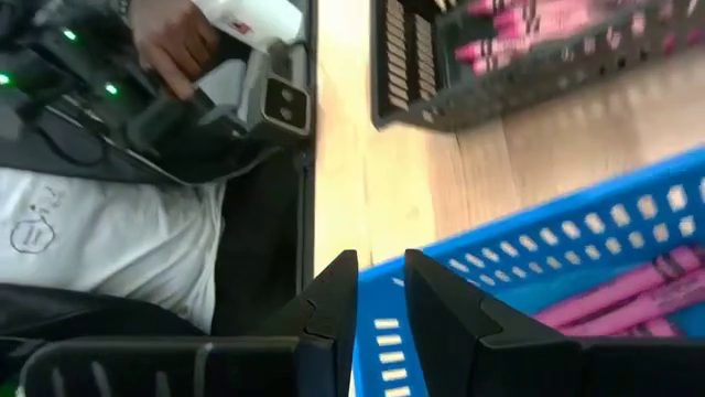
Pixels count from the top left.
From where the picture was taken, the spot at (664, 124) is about 14 centimetres away.
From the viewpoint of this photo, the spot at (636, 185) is 10 centimetres away.
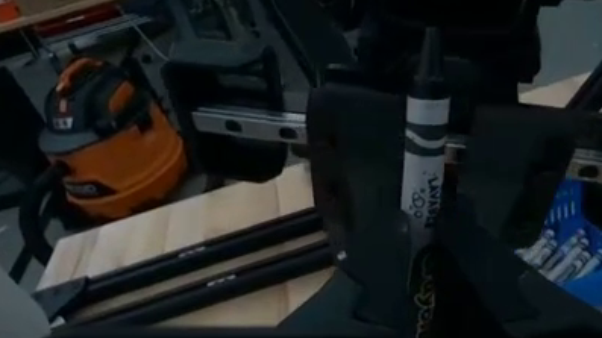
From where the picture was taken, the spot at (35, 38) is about 343 centimetres away.
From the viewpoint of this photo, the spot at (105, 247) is 61 centimetres away.
